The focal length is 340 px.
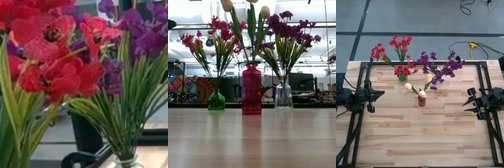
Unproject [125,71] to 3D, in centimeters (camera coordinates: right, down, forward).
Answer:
(5.2, -1.5, 42.2)

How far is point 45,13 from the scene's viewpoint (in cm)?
20.7

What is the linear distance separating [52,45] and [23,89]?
0.034m

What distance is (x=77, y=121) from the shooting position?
1759mm

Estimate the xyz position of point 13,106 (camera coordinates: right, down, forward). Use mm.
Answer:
(-45, 16, 247)

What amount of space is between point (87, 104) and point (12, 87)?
17.8 centimetres

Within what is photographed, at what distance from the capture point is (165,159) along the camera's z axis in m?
0.714

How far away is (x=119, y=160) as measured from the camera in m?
0.476

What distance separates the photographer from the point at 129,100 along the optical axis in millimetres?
431

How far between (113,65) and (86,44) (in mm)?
181

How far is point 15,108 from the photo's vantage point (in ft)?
0.807

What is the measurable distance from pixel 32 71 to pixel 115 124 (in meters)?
0.247

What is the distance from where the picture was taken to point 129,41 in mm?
424

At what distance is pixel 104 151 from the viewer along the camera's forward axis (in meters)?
0.785

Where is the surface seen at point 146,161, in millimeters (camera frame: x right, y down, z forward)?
(136, 170, 729)

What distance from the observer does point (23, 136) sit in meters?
0.266
